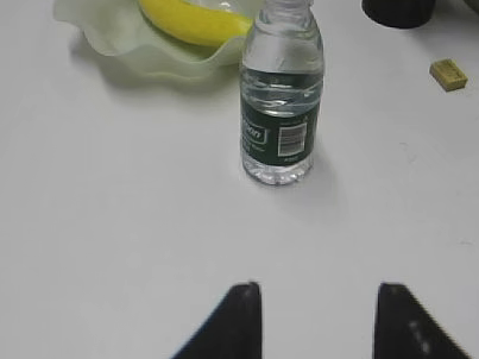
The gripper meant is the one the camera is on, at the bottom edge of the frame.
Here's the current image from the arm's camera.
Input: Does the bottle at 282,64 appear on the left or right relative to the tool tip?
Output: left
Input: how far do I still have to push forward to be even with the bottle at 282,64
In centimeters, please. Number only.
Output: 27.6
